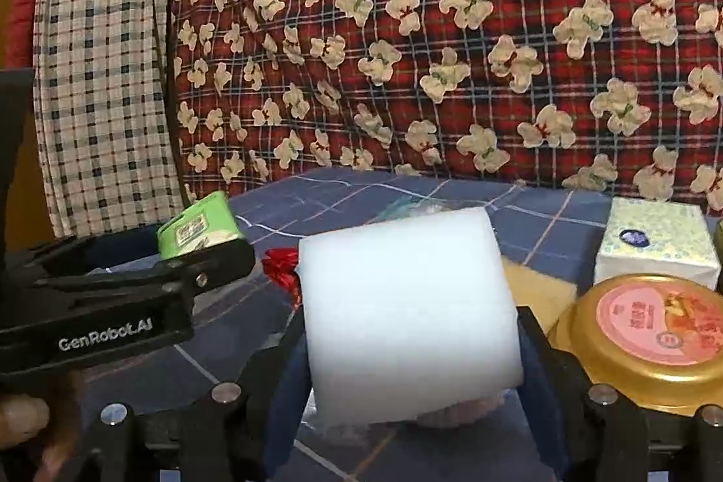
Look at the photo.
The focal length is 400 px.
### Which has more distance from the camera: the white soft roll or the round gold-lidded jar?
round gold-lidded jar

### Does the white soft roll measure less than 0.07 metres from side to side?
yes

